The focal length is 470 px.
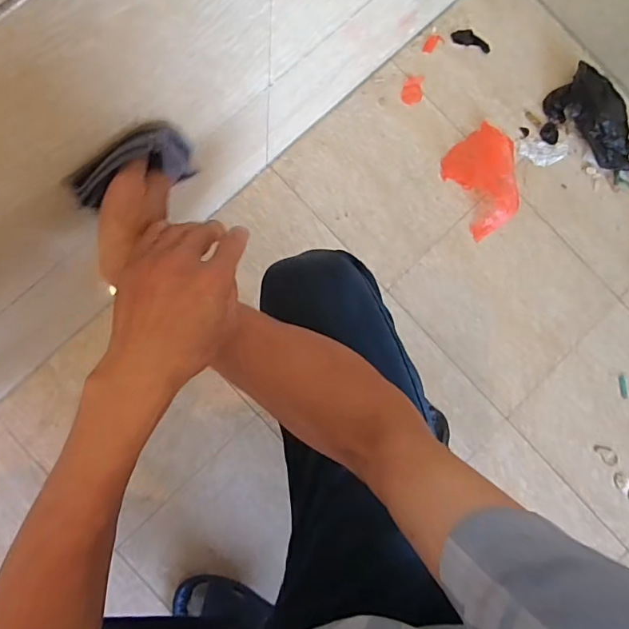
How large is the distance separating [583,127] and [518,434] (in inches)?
21.72

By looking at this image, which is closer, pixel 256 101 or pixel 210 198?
pixel 256 101

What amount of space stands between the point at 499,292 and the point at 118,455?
2.265 feet

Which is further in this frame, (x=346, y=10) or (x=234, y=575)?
(x=234, y=575)

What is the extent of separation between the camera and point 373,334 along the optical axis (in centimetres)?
45.9

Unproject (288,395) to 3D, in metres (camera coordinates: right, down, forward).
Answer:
(-0.021, 0.063, 0.382)

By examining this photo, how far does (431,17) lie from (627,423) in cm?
78.4

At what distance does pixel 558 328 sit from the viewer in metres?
0.832

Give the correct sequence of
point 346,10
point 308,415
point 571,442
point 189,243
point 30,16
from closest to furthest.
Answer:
point 30,16
point 189,243
point 308,415
point 346,10
point 571,442

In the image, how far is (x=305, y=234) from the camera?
31.37 inches

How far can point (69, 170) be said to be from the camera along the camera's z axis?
363 mm

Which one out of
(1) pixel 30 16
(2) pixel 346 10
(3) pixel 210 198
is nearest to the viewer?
(1) pixel 30 16

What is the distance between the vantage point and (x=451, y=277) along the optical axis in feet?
2.675

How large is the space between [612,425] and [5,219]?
36.52 inches

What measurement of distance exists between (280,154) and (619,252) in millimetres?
620

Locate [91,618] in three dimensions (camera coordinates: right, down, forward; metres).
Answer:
(-0.148, 0.199, 0.326)

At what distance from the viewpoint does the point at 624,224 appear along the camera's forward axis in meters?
0.849

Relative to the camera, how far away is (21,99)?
26.8cm

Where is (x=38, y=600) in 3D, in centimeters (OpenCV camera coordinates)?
(-16.4, 16.9, 29.2)

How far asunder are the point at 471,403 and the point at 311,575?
0.439 meters

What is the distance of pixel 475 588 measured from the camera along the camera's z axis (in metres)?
0.254

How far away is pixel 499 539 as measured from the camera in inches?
10.56
